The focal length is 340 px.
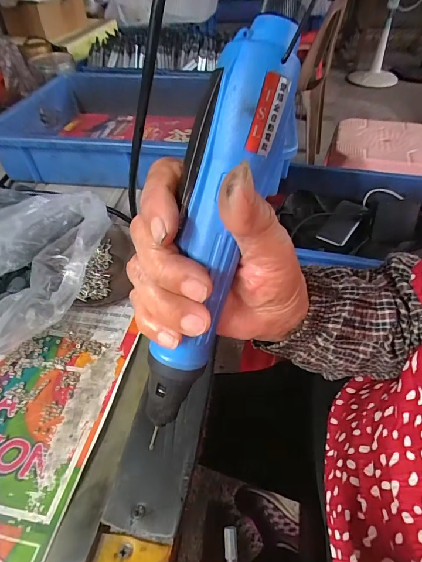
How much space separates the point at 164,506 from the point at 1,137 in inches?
18.83

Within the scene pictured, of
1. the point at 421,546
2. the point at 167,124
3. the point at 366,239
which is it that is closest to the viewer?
the point at 421,546

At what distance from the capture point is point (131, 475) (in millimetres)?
229

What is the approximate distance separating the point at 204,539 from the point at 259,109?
0.869 metres

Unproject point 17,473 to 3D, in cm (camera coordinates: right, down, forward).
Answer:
(-13.5, 13.5, 23.9)

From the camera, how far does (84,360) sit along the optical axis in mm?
301

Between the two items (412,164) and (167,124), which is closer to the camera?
(167,124)

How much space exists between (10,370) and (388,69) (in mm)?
2772

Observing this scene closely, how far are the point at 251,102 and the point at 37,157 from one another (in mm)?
439

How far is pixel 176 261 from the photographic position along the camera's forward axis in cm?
15.2

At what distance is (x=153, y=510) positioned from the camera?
0.216 meters

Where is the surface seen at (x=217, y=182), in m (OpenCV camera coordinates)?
(0.003, -0.043, 0.149)

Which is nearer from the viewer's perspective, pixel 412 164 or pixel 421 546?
pixel 421 546

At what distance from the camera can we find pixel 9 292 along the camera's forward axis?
0.347m

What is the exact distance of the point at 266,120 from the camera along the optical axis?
5.52 inches

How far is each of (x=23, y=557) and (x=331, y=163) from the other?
968mm

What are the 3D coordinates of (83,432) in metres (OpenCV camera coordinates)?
(-0.096, 0.114, 0.256)

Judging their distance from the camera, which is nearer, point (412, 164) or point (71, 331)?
point (71, 331)

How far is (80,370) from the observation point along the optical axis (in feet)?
0.966

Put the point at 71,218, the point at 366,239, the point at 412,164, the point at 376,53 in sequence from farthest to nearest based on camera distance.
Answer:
the point at 376,53 → the point at 412,164 → the point at 366,239 → the point at 71,218

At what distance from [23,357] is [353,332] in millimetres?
280

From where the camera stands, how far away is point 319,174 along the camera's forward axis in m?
0.671

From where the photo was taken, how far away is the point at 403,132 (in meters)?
0.964
